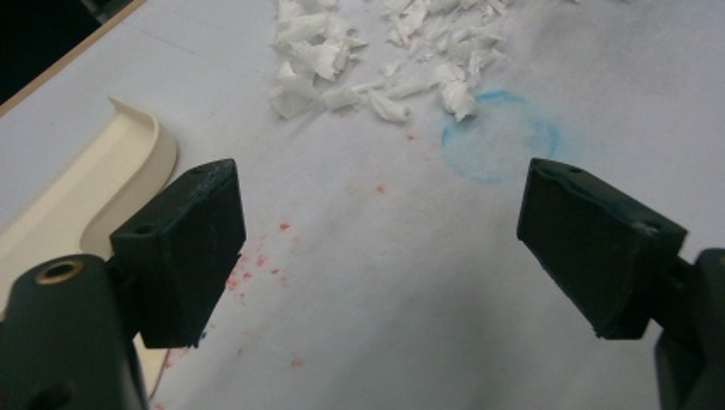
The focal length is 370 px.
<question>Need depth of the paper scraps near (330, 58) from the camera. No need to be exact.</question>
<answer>21 cm</answer>
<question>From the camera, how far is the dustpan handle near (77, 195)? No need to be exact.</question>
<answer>22 cm</answer>
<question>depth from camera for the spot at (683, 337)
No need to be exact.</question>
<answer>6 cm</answer>
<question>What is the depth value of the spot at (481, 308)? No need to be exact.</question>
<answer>12 cm</answer>
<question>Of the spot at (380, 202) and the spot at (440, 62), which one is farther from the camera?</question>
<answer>The spot at (440, 62)</answer>
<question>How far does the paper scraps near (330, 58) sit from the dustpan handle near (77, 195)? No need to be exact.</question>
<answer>17 cm</answer>
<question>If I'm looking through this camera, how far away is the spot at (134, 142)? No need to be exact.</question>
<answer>23 cm</answer>
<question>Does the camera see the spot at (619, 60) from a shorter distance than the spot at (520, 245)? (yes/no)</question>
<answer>No</answer>
